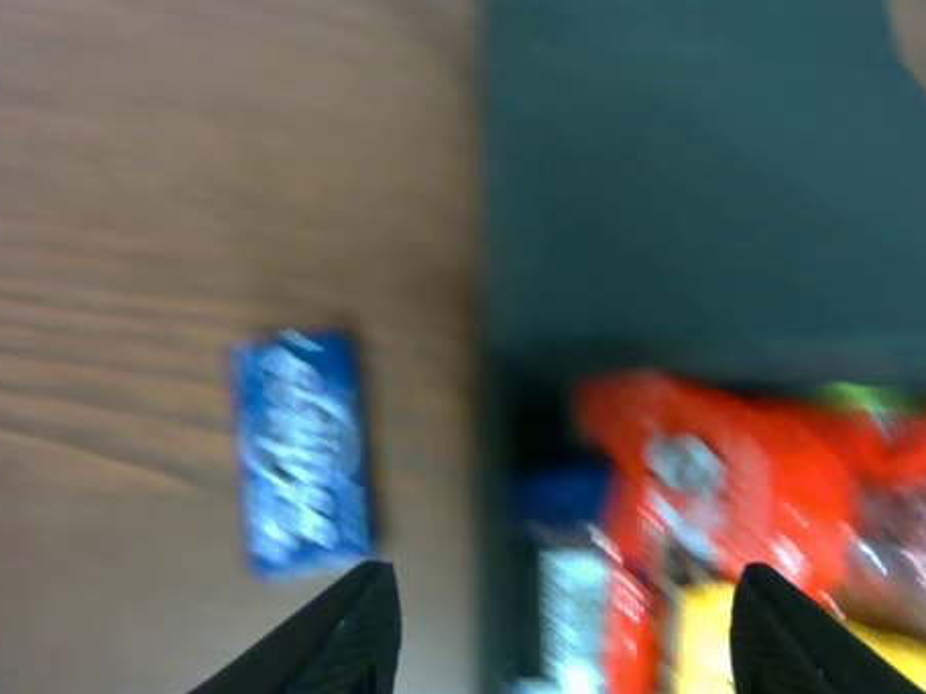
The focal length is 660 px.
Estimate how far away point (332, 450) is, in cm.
21.3
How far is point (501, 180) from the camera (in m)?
0.22
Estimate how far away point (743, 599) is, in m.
0.09
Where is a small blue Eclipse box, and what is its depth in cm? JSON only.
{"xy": [304, 463], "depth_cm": 21.1}
